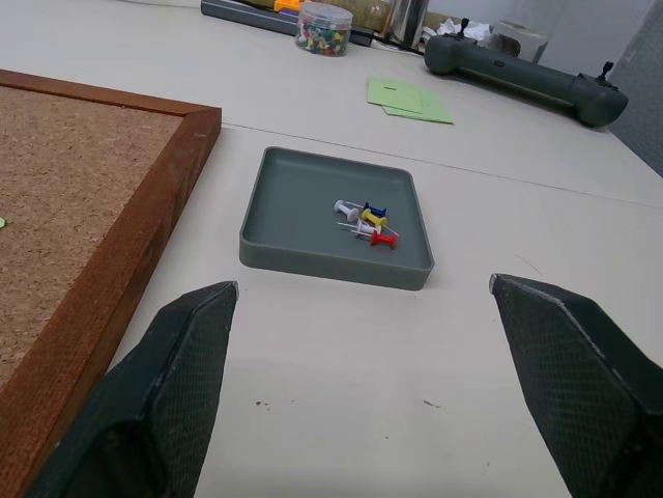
**What is the distance between the camera and the spot at pixel 221,286? I need it in inches. Leave out the unit.**
3.6

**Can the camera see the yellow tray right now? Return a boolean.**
False

**Could you estimate how far the spot at pixel 579,439 is from the camera? I need it in inches. Leave out the unit.**
2.7

**Point to the tray.**
279,217

